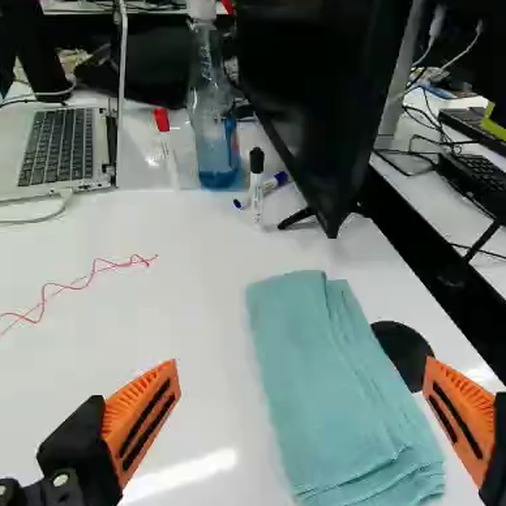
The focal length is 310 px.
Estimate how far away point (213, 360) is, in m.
0.325
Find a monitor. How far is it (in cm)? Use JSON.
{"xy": [317, 71], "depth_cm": 34.7}
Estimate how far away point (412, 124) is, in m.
0.742
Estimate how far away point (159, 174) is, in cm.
53.5
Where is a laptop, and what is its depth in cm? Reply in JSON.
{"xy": [58, 148], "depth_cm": 53.3}
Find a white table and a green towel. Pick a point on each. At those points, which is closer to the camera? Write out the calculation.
White table: at (187, 253), depth ≈ 42.1 cm
Green towel: at (339, 403), depth ≈ 28.1 cm
Comparison: 28.1 < 42.1
Answer: green towel
